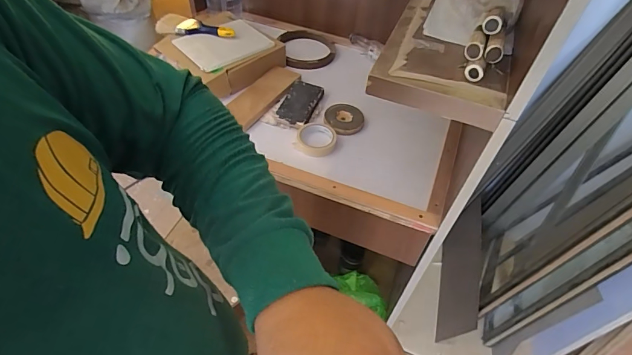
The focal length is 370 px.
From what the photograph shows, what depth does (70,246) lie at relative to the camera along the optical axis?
0.659 feet

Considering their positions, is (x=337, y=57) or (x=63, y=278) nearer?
(x=63, y=278)

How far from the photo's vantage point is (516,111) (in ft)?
1.672

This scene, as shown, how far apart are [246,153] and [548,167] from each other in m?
1.031

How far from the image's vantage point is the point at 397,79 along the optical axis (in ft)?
1.818

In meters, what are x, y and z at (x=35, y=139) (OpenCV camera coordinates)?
(-0.150, -0.020, 0.199)

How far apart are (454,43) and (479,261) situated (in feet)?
2.900

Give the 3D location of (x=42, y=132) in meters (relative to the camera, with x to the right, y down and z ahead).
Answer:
(-0.151, -0.025, 0.205)

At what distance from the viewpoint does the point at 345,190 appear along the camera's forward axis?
2.608 ft

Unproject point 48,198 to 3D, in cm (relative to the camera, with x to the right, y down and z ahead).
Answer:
(-14.1, 1.1, 19.6)

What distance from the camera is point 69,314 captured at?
0.654 ft

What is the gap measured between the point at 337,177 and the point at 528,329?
2.350 feet

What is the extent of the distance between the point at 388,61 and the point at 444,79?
95 millimetres

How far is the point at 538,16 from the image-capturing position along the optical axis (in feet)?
1.765

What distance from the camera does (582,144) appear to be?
0.972 meters

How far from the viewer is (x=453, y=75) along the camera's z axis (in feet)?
1.859

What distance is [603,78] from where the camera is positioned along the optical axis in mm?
889

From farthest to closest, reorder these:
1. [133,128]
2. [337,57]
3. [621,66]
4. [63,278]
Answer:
[337,57] > [621,66] > [133,128] > [63,278]

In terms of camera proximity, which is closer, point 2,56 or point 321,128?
point 2,56

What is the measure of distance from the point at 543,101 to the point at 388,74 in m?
0.747

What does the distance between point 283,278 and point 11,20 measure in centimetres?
22.8

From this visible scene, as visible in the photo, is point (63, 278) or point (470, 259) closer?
point (63, 278)

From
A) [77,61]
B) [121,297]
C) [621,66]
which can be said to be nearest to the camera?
[121,297]
